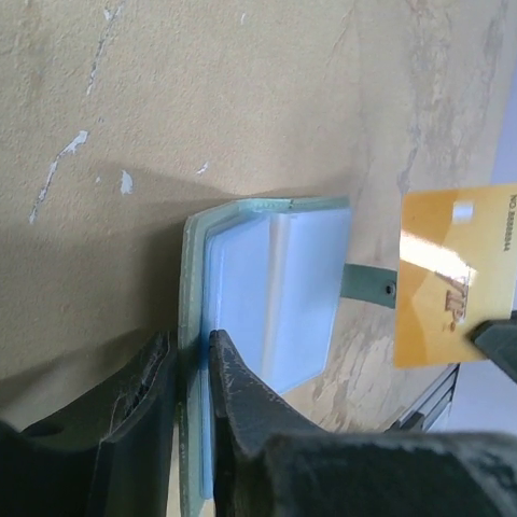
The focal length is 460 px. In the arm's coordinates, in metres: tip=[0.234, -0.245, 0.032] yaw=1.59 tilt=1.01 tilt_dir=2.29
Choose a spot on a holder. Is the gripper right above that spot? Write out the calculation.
Holder: pixel (270, 269)
Going straight down, the gripper lands at: (187, 339)
Gap right in the image ≈ 0.063 m
Gap up in the image ≈ 0.008 m
Image right, in the arm's axes = (cos(yaw), sin(yaw)) = (cos(1.59), sin(1.59)) = (-0.019, 1.000)
Image up, in the arm's axes = (-sin(yaw), cos(yaw)) = (-1.000, -0.019)
Move = gap right × image right + gap up × image up = 0.063 × (-0.019, 1.000) + 0.008 × (-1.000, -0.019) = (-0.009, 0.063) m
Target = tip + move = (0.234, -0.245) + (-0.009, 0.063) = (0.225, -0.182) m
Length of the move = √((-0.009)² + 0.063²) = 0.064 m
Lined up (within 0.02 m)? 0.064 ≥ 0.02, so no
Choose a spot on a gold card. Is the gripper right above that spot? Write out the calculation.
Gold card: pixel (453, 269)
Going straight down, the gripper lands at: (187, 339)
Gap right in the image ≈ 0.112 m
Gap up in the image ≈ 0.009 m
Image right, in the arm's axes = (cos(yaw), sin(yaw)) = (cos(1.59), sin(1.59)) = (-0.019, 1.000)
Image up, in the arm's axes = (-sin(yaw), cos(yaw)) = (-1.000, -0.019)
Move = gap right × image right + gap up × image up = 0.112 × (-0.019, 1.000) + 0.009 × (-1.000, -0.019) = (-0.011, 0.112) m
Target = tip + move = (0.234, -0.245) + (-0.011, 0.112) = (0.223, -0.133) m
Length of the move = √((-0.011)² + 0.112²) = 0.113 m
Lined up (within 0.02 m)? 0.113 ≥ 0.02, so no
